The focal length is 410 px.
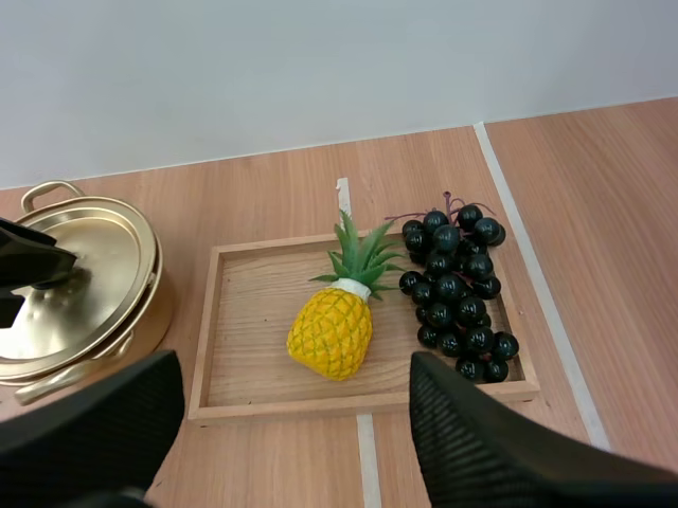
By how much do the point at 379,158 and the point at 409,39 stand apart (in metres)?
0.126

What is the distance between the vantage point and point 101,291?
32.4 cm

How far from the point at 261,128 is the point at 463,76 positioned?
227mm

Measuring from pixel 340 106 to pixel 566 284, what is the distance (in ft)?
0.948

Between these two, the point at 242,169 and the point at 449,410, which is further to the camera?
the point at 242,169

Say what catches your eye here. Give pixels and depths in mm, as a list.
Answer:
- pineapple (332, 329): 291 mm

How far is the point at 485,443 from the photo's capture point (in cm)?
6.9

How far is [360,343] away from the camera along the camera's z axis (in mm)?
301

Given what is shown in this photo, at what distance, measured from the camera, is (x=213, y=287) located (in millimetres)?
372

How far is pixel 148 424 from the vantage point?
96mm

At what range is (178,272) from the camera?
41.5 cm

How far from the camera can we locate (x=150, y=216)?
0.463m

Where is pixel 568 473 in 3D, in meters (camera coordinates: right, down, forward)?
(0.031, 0.029, 0.055)

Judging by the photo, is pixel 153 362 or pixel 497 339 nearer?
pixel 153 362

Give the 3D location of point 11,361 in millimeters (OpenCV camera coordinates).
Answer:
(-246, 77, 302)

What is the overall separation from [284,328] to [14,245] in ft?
0.675

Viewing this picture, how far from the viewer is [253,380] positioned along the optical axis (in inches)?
13.25

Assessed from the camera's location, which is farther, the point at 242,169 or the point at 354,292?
the point at 242,169
